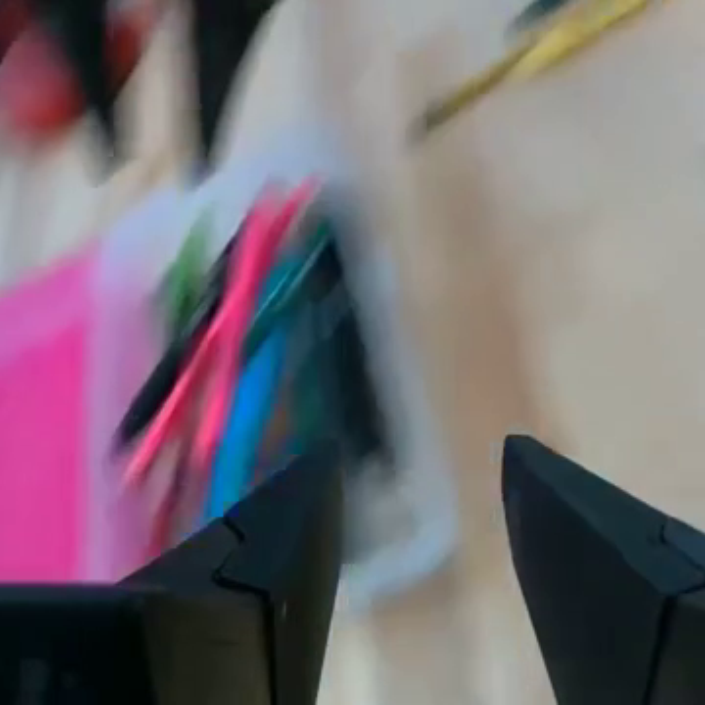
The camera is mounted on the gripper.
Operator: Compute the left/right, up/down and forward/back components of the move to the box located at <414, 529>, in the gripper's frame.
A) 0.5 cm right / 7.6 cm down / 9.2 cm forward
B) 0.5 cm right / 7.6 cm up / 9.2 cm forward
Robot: A
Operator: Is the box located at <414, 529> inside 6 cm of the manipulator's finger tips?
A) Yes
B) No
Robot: B
